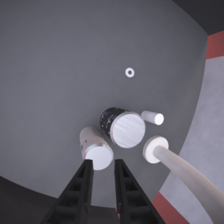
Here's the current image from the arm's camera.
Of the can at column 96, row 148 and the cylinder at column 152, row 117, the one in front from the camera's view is the can.
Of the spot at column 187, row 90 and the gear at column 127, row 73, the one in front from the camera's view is the gear at column 127, row 73.
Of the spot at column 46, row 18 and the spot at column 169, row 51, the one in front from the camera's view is the spot at column 46, row 18.
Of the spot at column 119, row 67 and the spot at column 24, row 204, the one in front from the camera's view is the spot at column 119, row 67.
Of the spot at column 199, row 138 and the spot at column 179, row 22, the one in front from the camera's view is the spot at column 179, row 22.
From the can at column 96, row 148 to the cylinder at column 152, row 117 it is 0.173 m.
